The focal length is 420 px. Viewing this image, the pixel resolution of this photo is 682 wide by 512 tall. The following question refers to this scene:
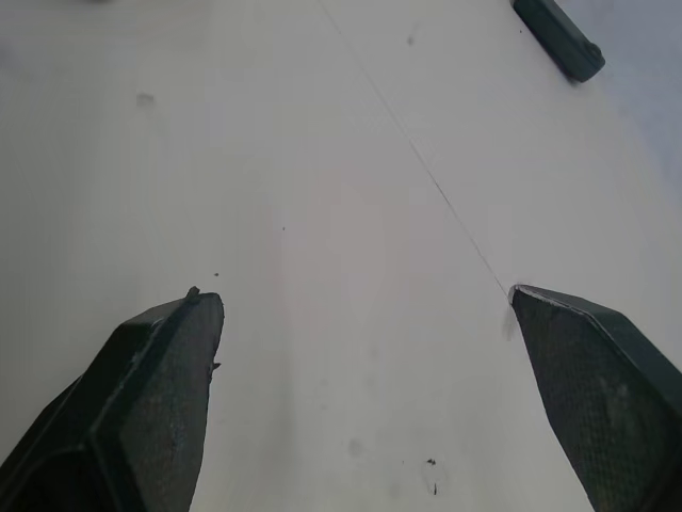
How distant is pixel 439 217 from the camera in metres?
0.24

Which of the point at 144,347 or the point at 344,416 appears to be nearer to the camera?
the point at 144,347

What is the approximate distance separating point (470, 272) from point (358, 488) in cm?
13.0

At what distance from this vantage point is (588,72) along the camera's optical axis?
45.0cm

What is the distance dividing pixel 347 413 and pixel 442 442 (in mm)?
47

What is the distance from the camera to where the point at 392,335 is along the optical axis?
0.633ft

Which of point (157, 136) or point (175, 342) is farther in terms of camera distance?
point (157, 136)

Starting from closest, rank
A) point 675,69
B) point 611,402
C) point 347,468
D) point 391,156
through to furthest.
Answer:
point 611,402, point 347,468, point 391,156, point 675,69

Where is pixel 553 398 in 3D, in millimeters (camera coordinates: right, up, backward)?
(42, -28, -81)

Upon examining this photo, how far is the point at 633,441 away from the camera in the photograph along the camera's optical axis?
0.06m

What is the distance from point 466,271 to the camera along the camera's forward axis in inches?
9.28

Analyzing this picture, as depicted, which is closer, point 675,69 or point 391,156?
point 391,156

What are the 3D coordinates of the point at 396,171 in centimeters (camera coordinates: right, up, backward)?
(3.4, 4.9, -24.2)

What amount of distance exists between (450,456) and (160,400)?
15.3 cm

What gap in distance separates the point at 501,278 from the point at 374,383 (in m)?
0.12

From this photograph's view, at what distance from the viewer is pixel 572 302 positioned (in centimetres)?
7.9

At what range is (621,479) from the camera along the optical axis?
6.3 centimetres

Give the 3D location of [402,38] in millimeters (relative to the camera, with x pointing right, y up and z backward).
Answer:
(47, 159, -303)

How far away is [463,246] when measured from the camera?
0.24m

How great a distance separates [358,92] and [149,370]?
0.746 feet

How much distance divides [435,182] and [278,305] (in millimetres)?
137

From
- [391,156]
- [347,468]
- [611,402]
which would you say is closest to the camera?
[611,402]

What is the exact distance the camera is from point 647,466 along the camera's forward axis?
58 mm
